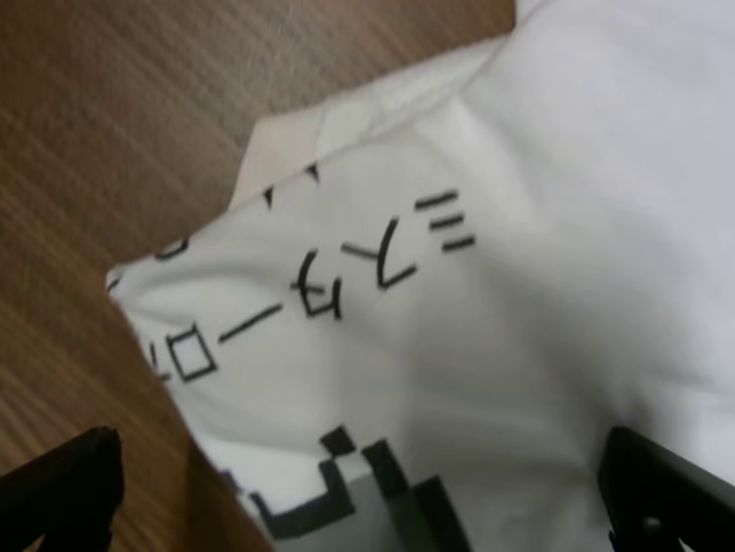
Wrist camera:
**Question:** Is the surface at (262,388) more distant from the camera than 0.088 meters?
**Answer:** yes

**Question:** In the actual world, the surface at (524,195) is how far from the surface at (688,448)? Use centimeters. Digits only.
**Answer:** 6.6

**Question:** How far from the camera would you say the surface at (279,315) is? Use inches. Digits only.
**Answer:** 4.5

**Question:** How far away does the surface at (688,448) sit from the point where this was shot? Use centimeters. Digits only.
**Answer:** 10.7

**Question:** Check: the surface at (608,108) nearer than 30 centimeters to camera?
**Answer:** yes

